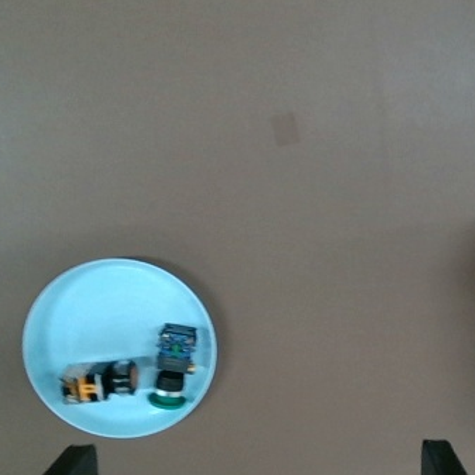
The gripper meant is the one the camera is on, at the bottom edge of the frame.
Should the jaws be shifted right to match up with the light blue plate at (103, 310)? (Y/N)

N

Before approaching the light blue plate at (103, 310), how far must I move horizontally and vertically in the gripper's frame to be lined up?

You'd move 18.3 centimeters to the left and 3.5 centimeters down.

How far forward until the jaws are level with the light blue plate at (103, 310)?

37.4 centimeters in the pointing direction.

